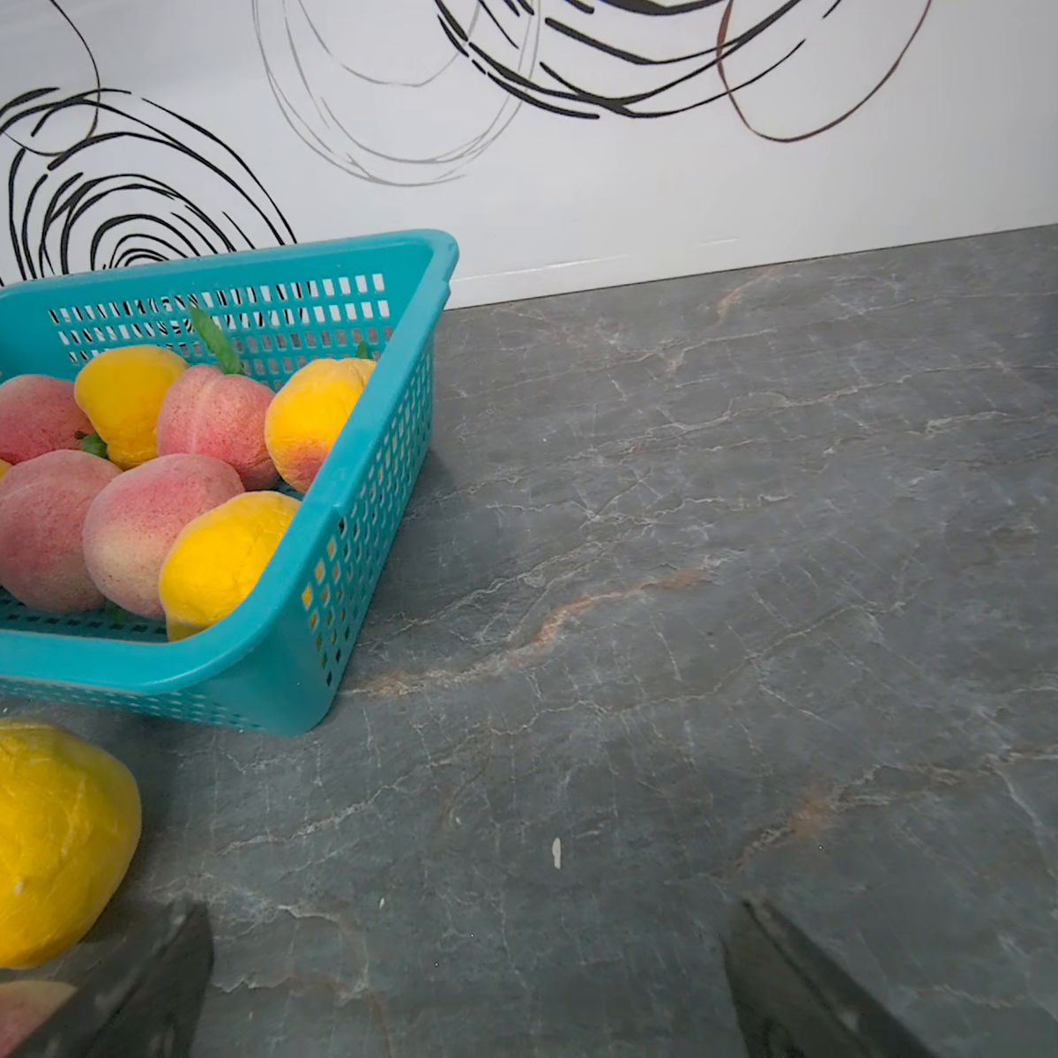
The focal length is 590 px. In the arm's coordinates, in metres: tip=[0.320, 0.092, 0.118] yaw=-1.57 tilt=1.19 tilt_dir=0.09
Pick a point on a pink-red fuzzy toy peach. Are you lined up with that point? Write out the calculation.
Pink-red fuzzy toy peach: at (155, 497)
Spot straight below the gripper: (573, 973)
Error right in the picture ≈ -0.164 m
Error up in the picture ≈ 0.159 m
Picture right, in the arm's axes = (cos(yaw), sin(yaw)) = (cos(-1.57), sin(-1.57)) = (0.001, -1.000)
Picture up, in the arm's axes = (-sin(yaw), cos(yaw)) = (1.000, 0.001)
Move = error right · picture right + error up · picture up = -0.164 · (0.001, -1.000) + 0.159 · (1.000, 0.001) = (0.159, 0.164) m
Target = tip + move = (0.320, 0.092) + (0.159, 0.164) = (0.479, 0.256) m
Distance to move = √(0.159² + 0.164²) = 0.228 m
Lined up (within 0.02 m)? 0.228 ≥ 0.02, so no
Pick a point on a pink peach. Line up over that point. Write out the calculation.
Pink peach: at (214, 406)
Spot straight below the gripper: (573, 973)
Error right in the picture ≈ -0.163 m
Error up in the picture ≈ 0.231 m
Picture right, in the arm's axes = (cos(yaw), sin(yaw)) = (cos(-1.57), sin(-1.57)) = (0.001, -1.000)
Picture up, in the arm's axes = (-sin(yaw), cos(yaw)) = (1.000, 0.001)
Move = error right · picture right + error up · picture up = -0.163 · (0.001, -1.000) + 0.231 · (1.000, 0.001) = (0.231, 0.163) m
Target = tip + move = (0.320, 0.092) + (0.231, 0.163) = (0.551, 0.255) m
Distance to move = √(0.231² + 0.163²) = 0.283 m
Lined up before the move (within 0.02 m)? 0.283 ≥ 0.02, so no
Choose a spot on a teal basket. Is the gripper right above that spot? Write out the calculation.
Teal basket: at (378, 277)
Spot straight below the gripper: (573, 973)
Error right in the picture ≈ -0.071 m
Error up in the picture ≈ 0.294 m
Picture right, in the arm's axes = (cos(yaw), sin(yaw)) = (cos(-1.57), sin(-1.57)) = (0.001, -1.000)
Picture up, in the arm's axes = (-sin(yaw), cos(yaw)) = (1.000, 0.001)
Move = error right · picture right + error up · picture up = -0.071 · (0.001, -1.000) + 0.294 · (1.000, 0.001) = (0.294, 0.071) m
Target = tip + move = (0.320, 0.092) + (0.294, 0.071) = (0.614, 0.163) m
Distance to move = √(0.294² + 0.071²) = 0.302 m
Lined up (within 0.02 m)? 0.302 ≥ 0.02, so no
